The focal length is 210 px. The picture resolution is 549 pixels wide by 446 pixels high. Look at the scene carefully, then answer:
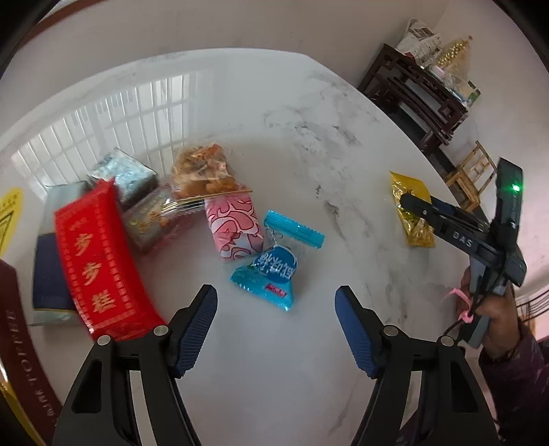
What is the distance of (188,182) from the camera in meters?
0.119

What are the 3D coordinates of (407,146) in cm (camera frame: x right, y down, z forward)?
(26.2, -17.0, 33.3)

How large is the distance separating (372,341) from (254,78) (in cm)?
37.6

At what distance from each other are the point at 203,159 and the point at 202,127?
9.5 centimetres

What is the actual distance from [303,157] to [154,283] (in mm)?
183

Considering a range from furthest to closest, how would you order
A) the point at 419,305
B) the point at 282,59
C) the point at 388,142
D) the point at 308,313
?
the point at 282,59
the point at 388,142
the point at 419,305
the point at 308,313

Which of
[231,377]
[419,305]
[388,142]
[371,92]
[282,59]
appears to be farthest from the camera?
[371,92]

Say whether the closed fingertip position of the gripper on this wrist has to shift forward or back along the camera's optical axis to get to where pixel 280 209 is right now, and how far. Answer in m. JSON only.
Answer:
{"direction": "forward", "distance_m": 0.044}

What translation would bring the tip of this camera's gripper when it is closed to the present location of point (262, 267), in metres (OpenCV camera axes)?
(-0.008, -0.013, -0.004)

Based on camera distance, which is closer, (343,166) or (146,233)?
(146,233)

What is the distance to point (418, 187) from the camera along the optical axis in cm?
22.1

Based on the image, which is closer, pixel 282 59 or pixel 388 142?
pixel 388 142

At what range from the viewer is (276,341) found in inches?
5.02

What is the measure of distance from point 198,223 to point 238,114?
0.152 metres

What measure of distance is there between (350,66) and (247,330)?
1943 millimetres

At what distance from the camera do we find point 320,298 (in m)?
0.149

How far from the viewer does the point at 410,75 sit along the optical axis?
3.692 feet

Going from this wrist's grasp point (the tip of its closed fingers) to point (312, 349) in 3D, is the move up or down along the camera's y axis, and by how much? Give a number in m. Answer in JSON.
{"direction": "down", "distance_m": 0.047}

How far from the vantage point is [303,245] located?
0.543 feet

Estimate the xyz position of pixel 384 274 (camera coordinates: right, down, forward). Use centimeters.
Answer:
(10.1, 4.0, 17.5)

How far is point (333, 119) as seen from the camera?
278mm

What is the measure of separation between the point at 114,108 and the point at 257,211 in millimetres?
249

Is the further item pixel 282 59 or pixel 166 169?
pixel 282 59

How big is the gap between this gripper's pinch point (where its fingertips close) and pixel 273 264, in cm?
1.6

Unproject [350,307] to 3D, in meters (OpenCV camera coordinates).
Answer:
(0.034, 0.034, 0.089)

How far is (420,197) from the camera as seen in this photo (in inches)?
8.36

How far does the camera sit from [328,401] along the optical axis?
0.373 feet
